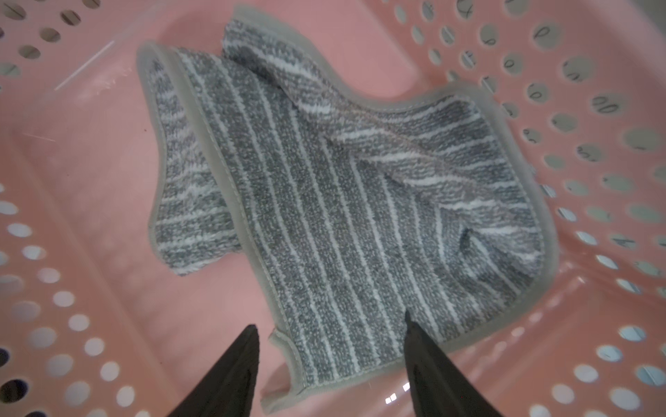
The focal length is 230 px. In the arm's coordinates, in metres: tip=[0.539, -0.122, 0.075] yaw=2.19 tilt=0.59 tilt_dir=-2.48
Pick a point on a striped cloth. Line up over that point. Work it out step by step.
Striped cloth: pixel (389, 216)
Spot straight below the gripper: (333, 309)
Gap right in the image ≈ 0.031 m
Gap up in the image ≈ 0.049 m
Image right, in the arm's axes = (cos(yaw), sin(yaw)) = (cos(2.19), sin(2.19)) = (-0.580, 0.814)
Image up, in the arm's axes = (-sin(yaw), cos(yaw)) = (-0.814, -0.580)
Move = gap right × image right + gap up × image up = 0.031 × (-0.580, 0.814) + 0.049 × (-0.814, -0.580) = (-0.058, -0.003) m
New position = tip + move = (0.539, -0.122) + (-0.058, -0.003) = (0.481, -0.125) m
Distance to move = √((-0.058)² + (-0.003)²) = 0.058 m
Lined up before the move (within 0.02 m)? 0.058 ≥ 0.02, so no
